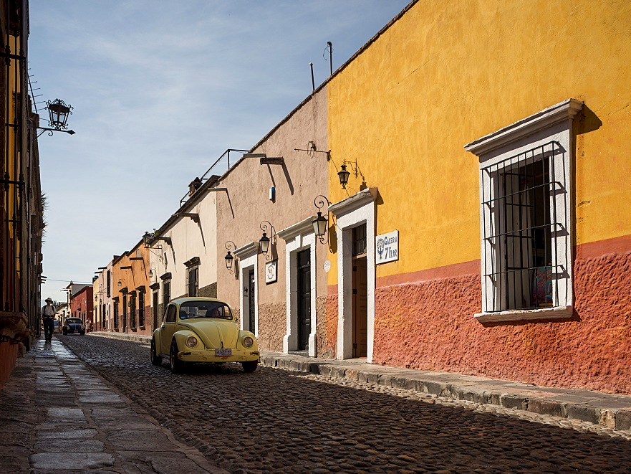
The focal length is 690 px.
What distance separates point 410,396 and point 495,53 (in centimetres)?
469

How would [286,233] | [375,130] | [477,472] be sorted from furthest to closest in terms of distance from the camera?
1. [286,233]
2. [375,130]
3. [477,472]

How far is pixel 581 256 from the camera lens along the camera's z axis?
7806mm

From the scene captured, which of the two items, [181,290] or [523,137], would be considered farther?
[181,290]

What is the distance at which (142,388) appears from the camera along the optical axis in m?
9.46

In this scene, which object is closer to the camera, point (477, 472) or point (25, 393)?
point (477, 472)

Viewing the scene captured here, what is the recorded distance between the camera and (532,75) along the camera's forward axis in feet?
28.5

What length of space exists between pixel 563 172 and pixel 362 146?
5.56 m

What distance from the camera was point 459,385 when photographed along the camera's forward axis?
821 cm

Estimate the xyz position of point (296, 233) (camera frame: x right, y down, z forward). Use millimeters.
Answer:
(-453, -84, 16239)

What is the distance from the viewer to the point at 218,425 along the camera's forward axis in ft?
20.1

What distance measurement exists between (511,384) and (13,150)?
24.9ft

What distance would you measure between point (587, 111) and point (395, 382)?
4295mm

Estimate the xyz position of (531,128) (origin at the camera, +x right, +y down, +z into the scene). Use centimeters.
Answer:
(265, -133, 849)

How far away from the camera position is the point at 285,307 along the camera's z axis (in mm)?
17054

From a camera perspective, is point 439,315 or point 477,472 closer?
point 477,472

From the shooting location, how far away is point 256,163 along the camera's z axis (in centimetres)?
2000

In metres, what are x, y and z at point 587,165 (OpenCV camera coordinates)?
(3.06, -0.81, 7.77)

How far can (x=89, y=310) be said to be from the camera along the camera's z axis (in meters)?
73.1

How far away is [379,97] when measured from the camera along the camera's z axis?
1253 cm

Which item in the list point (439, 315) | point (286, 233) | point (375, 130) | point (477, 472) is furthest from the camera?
point (286, 233)

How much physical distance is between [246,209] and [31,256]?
20.0 feet

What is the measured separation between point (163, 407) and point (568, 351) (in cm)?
455
